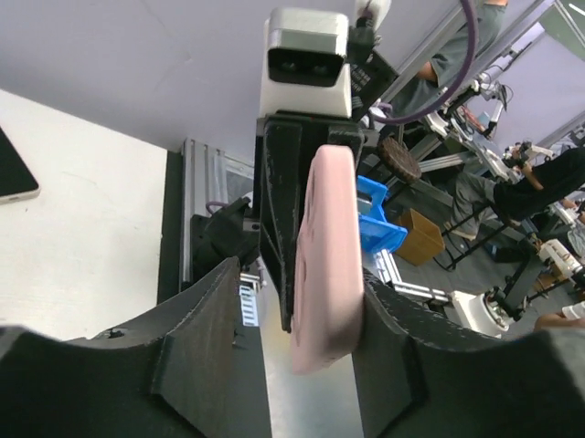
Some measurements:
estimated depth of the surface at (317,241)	12.0 centimetres
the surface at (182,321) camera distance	8.3 centimetres
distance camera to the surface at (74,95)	64.1 centimetres
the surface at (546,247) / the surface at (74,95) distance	100.5 centimetres
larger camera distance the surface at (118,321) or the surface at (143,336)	the surface at (118,321)
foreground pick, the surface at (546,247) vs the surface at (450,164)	the surface at (546,247)
